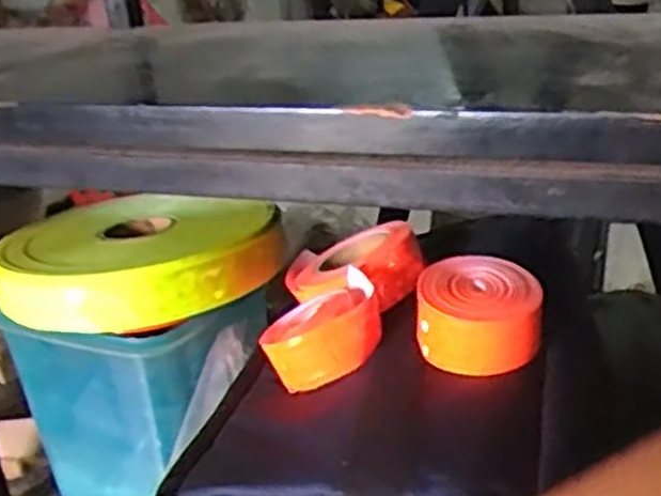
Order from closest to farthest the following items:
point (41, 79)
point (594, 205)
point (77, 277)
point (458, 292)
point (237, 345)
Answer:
point (594, 205), point (458, 292), point (77, 277), point (237, 345), point (41, 79)

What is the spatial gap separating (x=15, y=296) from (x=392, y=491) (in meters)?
0.226

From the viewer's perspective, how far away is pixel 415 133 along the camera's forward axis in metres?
0.327

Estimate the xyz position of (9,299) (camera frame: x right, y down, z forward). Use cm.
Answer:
(-16.1, 2.6, 43.1)

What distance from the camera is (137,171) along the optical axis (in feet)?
1.233

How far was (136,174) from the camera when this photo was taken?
0.379 metres

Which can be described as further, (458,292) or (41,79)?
(41,79)

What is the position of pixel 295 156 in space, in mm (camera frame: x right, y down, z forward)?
(-14, -37, 344)

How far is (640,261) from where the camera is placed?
1.434 ft

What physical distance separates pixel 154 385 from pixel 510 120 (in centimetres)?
22.8

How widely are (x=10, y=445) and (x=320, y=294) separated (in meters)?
0.262

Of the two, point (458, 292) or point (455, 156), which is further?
point (458, 292)

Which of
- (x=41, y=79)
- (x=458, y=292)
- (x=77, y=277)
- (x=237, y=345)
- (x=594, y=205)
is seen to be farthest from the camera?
(x=41, y=79)

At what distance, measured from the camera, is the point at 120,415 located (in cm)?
44.6

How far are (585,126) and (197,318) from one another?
215mm

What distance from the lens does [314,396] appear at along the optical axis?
1.229 feet

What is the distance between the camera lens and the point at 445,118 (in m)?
0.318

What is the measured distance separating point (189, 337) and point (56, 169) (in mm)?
104

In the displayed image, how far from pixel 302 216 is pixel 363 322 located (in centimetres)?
21.8

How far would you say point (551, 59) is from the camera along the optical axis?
1.612 feet

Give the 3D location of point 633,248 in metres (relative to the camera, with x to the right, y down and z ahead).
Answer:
(0.158, 0.000, 0.435)

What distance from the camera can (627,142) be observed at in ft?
0.973

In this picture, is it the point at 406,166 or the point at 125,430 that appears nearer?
the point at 406,166
